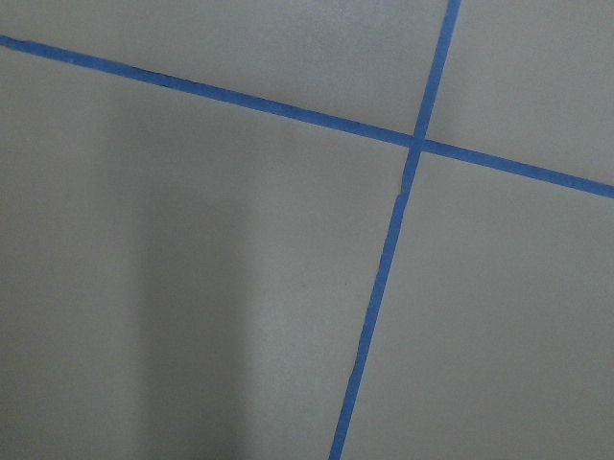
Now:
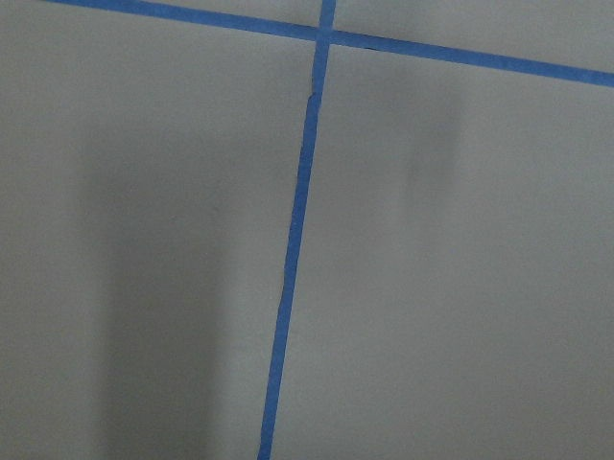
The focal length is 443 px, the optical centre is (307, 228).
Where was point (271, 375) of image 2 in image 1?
[336, 434]
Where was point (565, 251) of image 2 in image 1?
[606, 349]
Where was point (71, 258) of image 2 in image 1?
[171, 315]
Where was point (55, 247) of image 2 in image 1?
[158, 304]
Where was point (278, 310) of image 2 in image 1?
[349, 377]
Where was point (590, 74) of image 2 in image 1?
out of view
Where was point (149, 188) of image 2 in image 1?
[247, 260]
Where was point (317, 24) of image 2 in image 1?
[412, 133]
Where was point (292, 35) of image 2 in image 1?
[389, 141]
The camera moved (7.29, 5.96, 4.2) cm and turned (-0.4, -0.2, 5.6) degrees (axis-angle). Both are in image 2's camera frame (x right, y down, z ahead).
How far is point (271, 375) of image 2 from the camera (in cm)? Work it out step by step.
Match in image 1: (336, 434)
Lens distortion: small
Without the rotation = (336, 434) rotated by (0.4, 0.2, -5.6) degrees = (357, 426)
Parallax in x = 357 - 271 = 86 px
Pixels from centre = 357 - 307 = 50 px
Depth = (focal length * move right - pixels from centre * move ahead) / parallax = (443 * 7.29 - 50 * 4.2) / 86 = (3229.47 - 210) / 86 = 3019.47 / 86 = 35.1 cm
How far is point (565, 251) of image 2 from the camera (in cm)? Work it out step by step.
Match in image 1: (606, 349)
Lens distortion: small
Without the rotation = (606, 349) rotated by (0.4, 0.2, -5.6) degrees = (618, 316)
Parallax in y = 316 - 251 = 65 px
Pixels from centre = 316 - 228 = 88 px
Depth = (focal length * move down - pixels from centre * move ahead) / parallax = (443 * 5.96 - 88 * 4.2) / 65 = (2640.28 - 369.6) / 65 = 2270.68 / 65 = 34.9 cm
